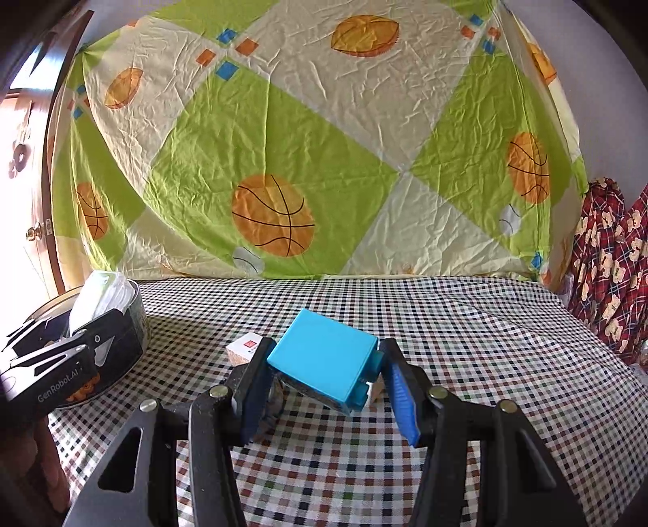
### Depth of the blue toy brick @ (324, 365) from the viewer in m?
0.09 meters

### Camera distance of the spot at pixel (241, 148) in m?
0.38 meters

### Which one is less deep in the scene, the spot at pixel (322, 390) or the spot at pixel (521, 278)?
the spot at pixel (322, 390)

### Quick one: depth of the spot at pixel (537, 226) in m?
0.39 meters

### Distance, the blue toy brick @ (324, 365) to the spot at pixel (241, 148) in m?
0.42 meters

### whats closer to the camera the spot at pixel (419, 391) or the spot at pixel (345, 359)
the spot at pixel (419, 391)

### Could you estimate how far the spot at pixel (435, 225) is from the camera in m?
0.43 meters

